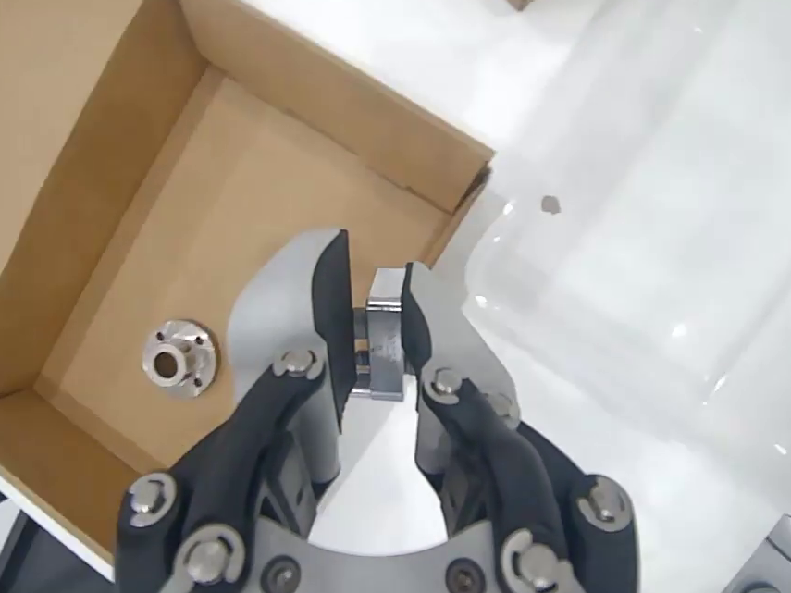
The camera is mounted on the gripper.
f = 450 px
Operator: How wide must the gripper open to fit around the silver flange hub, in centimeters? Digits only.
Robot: 5.5
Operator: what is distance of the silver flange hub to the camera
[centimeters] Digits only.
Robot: 30.1
